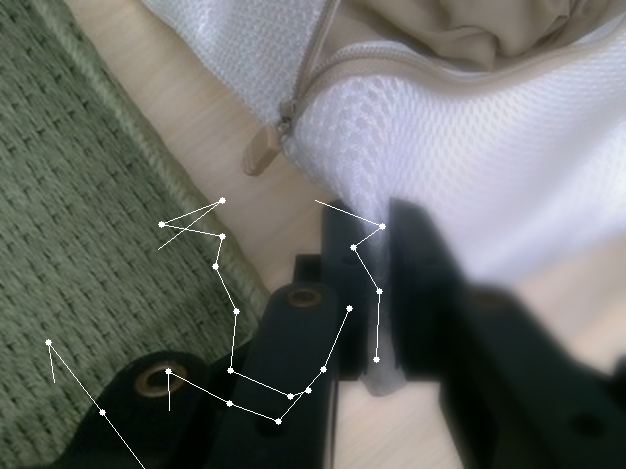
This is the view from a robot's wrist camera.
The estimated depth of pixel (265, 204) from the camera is 28 cm.
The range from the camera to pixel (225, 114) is 28 cm.
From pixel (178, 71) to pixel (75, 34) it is 7 cm.
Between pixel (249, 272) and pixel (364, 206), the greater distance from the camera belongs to pixel (249, 272).
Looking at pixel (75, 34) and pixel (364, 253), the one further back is pixel (75, 34).
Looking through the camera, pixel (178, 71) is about 29 cm away.
